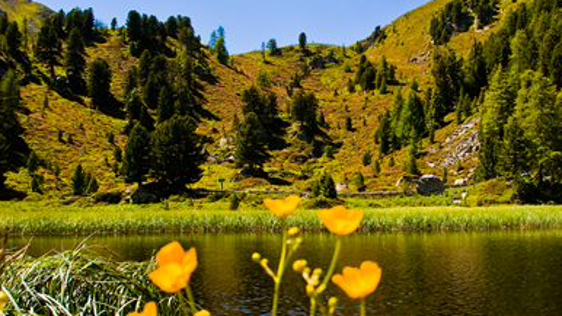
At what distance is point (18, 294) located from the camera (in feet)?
22.5

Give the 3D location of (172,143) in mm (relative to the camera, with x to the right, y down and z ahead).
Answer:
(-13856, -2022, 75221)

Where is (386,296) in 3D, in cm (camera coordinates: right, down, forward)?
(354, 457, 1707)

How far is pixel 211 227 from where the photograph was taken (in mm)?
46018

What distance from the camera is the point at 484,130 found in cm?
6668

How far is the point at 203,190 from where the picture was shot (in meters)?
73.4

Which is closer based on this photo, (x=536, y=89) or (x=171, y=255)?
(x=171, y=255)

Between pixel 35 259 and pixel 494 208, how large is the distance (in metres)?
43.6

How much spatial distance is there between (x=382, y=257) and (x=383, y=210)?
2330 centimetres

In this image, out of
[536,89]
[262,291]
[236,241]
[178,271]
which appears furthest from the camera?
[536,89]

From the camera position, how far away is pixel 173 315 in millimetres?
10359

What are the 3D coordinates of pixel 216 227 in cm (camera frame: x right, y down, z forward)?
(-498, 581, 4598)

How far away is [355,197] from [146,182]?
28.0 metres

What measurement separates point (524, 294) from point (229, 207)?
155ft

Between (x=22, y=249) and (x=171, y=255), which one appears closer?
(x=171, y=255)

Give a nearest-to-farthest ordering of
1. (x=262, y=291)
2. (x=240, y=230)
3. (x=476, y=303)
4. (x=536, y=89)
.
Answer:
(x=476, y=303) → (x=262, y=291) → (x=240, y=230) → (x=536, y=89)

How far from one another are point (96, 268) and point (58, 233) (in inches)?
1607

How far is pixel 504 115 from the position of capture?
223 feet

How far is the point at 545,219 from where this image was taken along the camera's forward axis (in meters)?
37.5

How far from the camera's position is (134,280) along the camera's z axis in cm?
959

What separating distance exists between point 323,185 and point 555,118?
29.1m

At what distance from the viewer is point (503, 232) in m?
36.3

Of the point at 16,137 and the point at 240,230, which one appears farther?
the point at 16,137
